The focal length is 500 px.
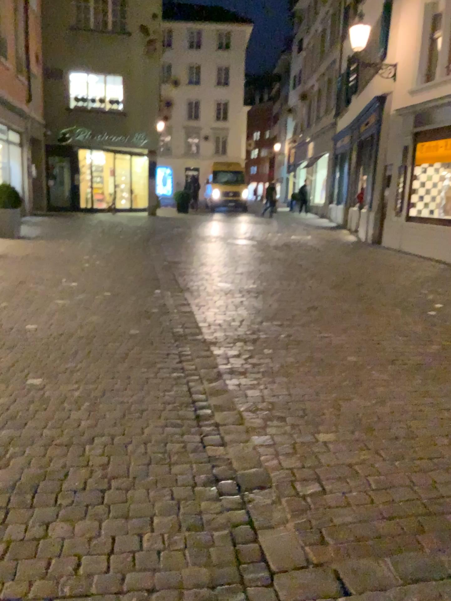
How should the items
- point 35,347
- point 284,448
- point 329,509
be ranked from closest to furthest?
point 329,509 → point 284,448 → point 35,347

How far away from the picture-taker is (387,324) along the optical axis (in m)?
4.90

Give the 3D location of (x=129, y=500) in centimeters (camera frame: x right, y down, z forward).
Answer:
(-40, 85, 208)

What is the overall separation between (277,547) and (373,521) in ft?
1.44

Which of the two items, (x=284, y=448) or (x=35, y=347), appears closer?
(x=284, y=448)

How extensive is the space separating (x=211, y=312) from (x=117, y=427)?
241 centimetres

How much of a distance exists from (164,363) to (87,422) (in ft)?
3.34

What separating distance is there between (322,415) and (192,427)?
0.78m

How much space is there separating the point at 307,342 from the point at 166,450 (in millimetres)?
2060

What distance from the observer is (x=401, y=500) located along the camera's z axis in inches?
85.9

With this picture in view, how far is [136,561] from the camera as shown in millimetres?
1762

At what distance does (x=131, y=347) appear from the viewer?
3.91 m

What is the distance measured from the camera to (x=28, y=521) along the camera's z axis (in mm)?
1920

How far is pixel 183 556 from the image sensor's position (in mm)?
1802

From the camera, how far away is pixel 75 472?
2240mm

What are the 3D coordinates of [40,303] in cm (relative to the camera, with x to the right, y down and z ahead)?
(-179, 9, 486)

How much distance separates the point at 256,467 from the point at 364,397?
3.72 ft

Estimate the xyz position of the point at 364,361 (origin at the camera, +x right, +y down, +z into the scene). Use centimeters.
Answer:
(108, 52, 387)

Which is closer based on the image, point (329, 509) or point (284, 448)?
point (329, 509)

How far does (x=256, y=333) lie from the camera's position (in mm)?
4438

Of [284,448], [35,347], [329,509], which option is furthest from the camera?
[35,347]

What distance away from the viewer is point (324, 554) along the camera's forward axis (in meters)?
1.85
